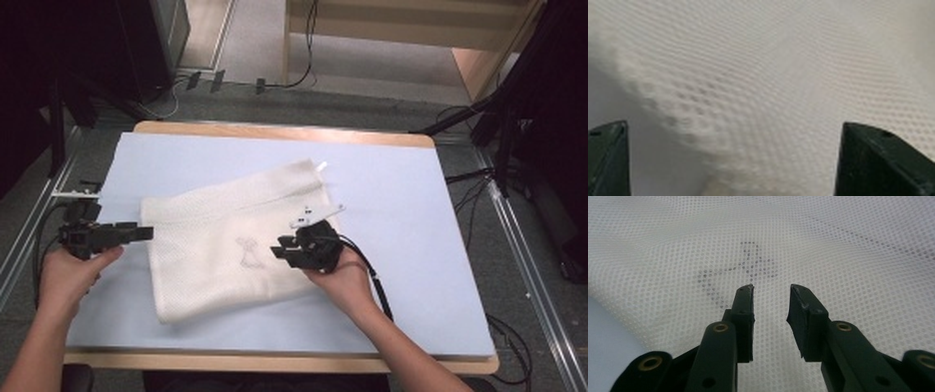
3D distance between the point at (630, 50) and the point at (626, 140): 5.0 cm
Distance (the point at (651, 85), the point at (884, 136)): 7.8 cm
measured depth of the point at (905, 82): 27.3 cm
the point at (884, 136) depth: 10.2 cm
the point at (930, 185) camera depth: 8.0 cm
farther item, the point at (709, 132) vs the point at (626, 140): The point at (709, 132)
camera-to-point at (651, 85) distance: 14.0 cm
